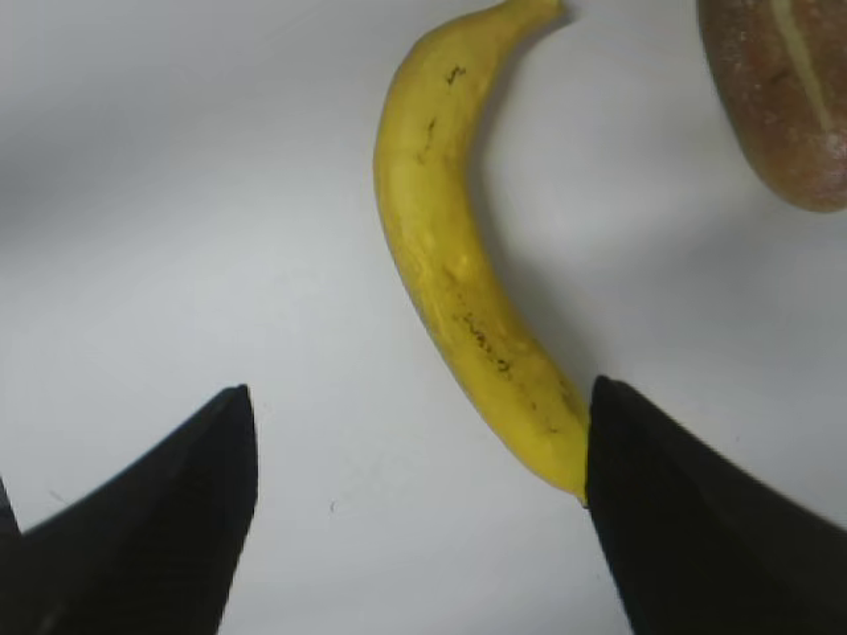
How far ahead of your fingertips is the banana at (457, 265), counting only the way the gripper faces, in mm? 119 millimeters
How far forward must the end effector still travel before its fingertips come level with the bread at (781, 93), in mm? 116 millimeters
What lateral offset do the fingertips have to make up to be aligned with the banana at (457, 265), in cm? 1.6 centimeters to the right
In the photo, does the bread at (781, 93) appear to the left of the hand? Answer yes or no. No
